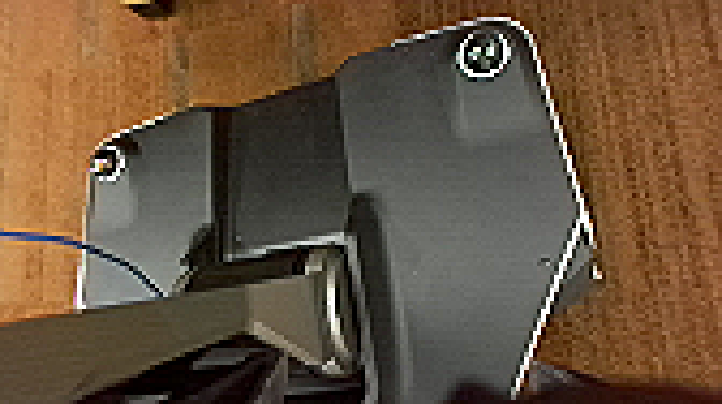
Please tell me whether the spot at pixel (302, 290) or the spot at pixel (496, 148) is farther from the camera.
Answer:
Probably the spot at pixel (496, 148).
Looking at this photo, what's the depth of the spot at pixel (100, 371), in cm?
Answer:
15.9 cm, roughly.
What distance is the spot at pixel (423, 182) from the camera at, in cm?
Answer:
Approximately 42.0 cm.
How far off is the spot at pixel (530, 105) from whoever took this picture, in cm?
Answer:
That's 40.7 cm.
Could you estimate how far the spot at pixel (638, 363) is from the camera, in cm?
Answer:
The spot at pixel (638, 363) sits about 58.5 cm away.
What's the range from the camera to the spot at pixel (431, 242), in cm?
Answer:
I'd say 39.9 cm.
